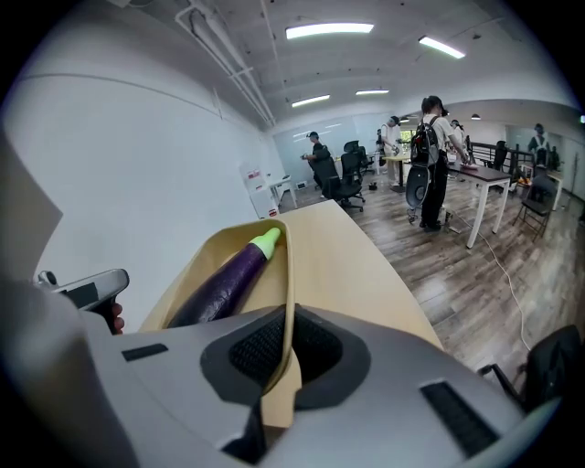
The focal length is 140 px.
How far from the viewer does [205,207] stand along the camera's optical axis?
103.4cm

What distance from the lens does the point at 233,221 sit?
1.428 m

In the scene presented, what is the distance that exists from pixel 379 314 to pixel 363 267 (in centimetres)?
14.7

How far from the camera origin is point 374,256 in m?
0.381

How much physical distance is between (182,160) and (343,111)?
211.12 inches

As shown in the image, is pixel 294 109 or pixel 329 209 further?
pixel 294 109

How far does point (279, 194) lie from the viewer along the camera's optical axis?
4249 millimetres

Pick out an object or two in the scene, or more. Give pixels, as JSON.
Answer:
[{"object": "yellow tray", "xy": [286, 265]}, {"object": "eggplant", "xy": [228, 279]}]

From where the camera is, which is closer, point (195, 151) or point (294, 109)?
point (195, 151)

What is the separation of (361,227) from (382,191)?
1.557 metres

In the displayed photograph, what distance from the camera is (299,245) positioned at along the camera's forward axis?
1.848 ft

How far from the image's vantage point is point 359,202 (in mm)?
2478

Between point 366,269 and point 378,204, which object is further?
point 378,204

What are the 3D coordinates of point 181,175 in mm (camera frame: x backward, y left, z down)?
(-814, 827, -442)

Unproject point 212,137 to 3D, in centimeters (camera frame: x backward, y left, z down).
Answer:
(-125.8, 91.9, -111.3)

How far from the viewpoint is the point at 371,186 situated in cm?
284.1

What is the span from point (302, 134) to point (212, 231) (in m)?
4.685

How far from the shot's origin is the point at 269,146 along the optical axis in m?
4.265
